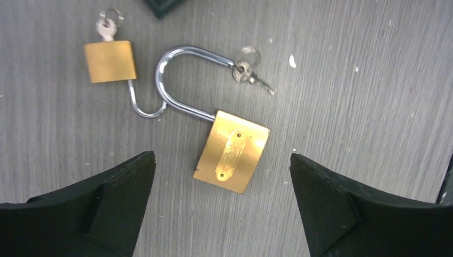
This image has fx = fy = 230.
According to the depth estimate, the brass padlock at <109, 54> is 18.3cm from the camera.
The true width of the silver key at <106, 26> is 1.6cm.
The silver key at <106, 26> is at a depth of 18.7cm.
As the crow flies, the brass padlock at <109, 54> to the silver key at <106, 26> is 2.5cm.
